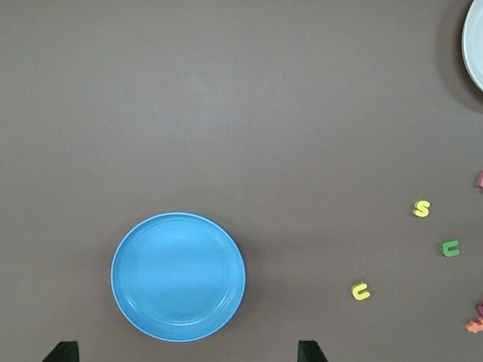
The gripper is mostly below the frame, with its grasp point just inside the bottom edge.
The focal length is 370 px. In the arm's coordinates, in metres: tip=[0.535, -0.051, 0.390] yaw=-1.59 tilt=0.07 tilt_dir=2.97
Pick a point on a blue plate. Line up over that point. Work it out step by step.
Blue plate: at (178, 275)
Going straight down, the gripper lands at: (208, 209)
Gap right in the picture ≈ -0.048 m
Gap up in the picture ≈ -0.100 m
Picture right, in the arm's axes = (cos(yaw), sin(yaw)) = (cos(-1.59), sin(-1.59)) = (-0.019, -1.000)
Picture up, in the arm's axes = (-sin(yaw), cos(yaw)) = (1.000, -0.019)
Move = gap right * picture right + gap up * picture up = -0.048 * (-0.019, -1.000) + (-0.100) * (1.000, -0.019) = (-0.099, 0.050) m
Goal = tip + move = (0.535, -0.051) + (-0.099, 0.050) = (0.436, -0.001) m
Length of the move = sqrt((-0.099)^2 + 0.050^2) = 0.111 m
Lined up before the move (within 0.02 m)? 0.111 >= 0.02, so no
